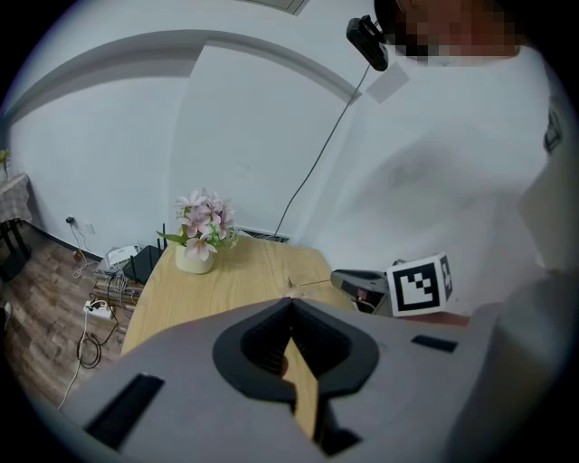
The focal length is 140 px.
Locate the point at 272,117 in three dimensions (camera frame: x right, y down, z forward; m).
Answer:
(-0.064, -0.443, 0.436)

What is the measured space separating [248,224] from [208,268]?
364 mm

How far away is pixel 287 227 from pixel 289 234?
52mm

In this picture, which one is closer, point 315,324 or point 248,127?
point 315,324

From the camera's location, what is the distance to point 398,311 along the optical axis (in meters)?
0.13

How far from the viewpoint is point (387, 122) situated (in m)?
0.39

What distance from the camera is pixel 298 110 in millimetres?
440

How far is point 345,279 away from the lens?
0.23 m

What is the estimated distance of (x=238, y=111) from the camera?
395 millimetres

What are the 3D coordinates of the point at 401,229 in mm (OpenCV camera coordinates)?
(341, -6, 349)

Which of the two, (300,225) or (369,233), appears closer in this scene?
(369,233)

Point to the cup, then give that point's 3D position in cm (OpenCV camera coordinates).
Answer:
(289, 292), at (0.2, 18.5, 39.1)

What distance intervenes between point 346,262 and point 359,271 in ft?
0.97

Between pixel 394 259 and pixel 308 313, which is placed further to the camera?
pixel 394 259

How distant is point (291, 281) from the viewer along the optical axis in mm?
433

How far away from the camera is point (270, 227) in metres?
0.71

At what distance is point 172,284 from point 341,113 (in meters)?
0.85

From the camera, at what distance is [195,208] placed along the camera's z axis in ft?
0.87
